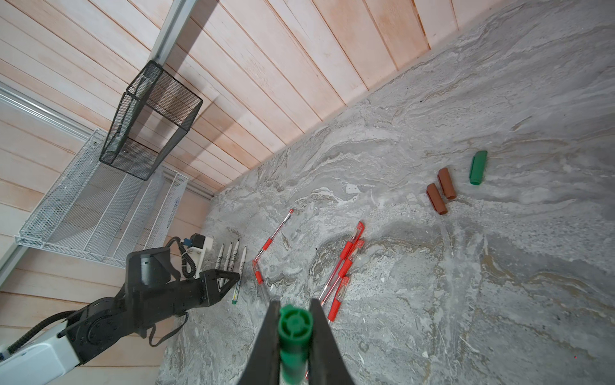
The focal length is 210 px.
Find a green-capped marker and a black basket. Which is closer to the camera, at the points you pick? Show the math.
Green-capped marker: at (477, 169), depth ≈ 27.1 cm
Black basket: at (139, 155), depth ≈ 71.6 cm
Depths: 27.1 < 71.6
Closer to the camera: green-capped marker
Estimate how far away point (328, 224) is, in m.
0.416
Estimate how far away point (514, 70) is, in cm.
29.7
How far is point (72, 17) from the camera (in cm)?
47.5
